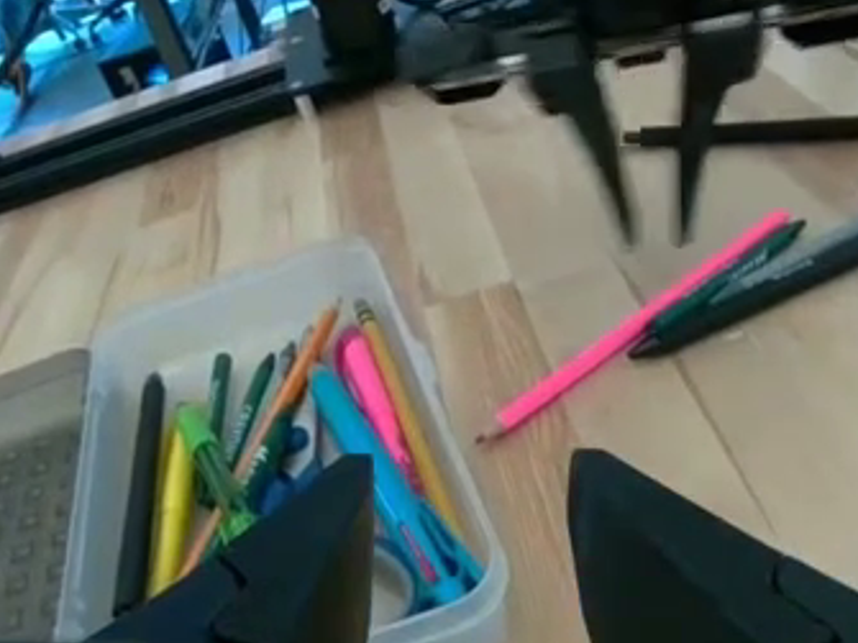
| the pink pencil at (x=639, y=326) offset from the fingertips along pointing direction | 8.5 in |
| gap fingertips the black pen at (x=779, y=126) | 14.6 in |
| the pink pencil at (x=639, y=326) left or right of hand | right |
